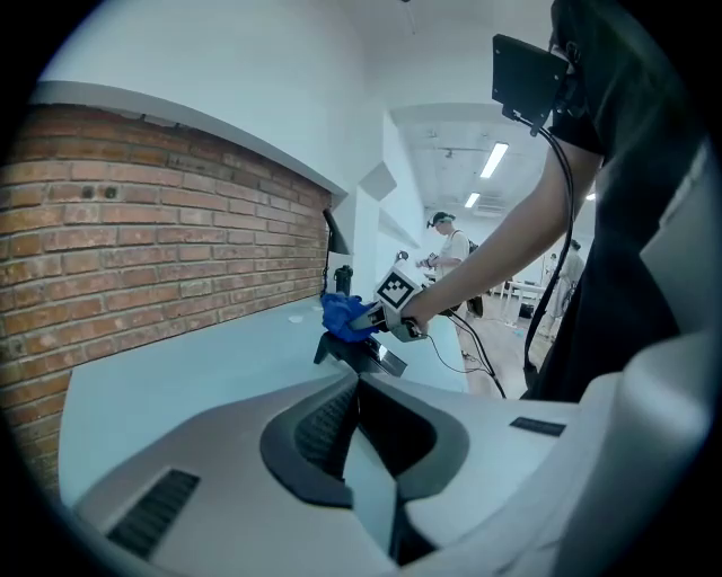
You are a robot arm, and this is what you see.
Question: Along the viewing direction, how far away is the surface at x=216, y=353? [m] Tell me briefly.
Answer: In camera coordinates, the surface at x=216, y=353 has a depth of 0.370 meters.

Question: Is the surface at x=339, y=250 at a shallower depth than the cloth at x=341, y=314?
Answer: nope

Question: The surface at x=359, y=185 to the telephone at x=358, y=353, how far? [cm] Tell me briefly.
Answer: The real-world distance between the surface at x=359, y=185 and the telephone at x=358, y=353 is approximately 102.5 centimeters.

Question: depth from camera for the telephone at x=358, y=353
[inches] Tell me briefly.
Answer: From the lens, the telephone at x=358, y=353 is about 14.8 inches away.

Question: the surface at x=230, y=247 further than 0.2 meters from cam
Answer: yep

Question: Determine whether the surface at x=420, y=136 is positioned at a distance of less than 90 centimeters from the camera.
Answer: nope

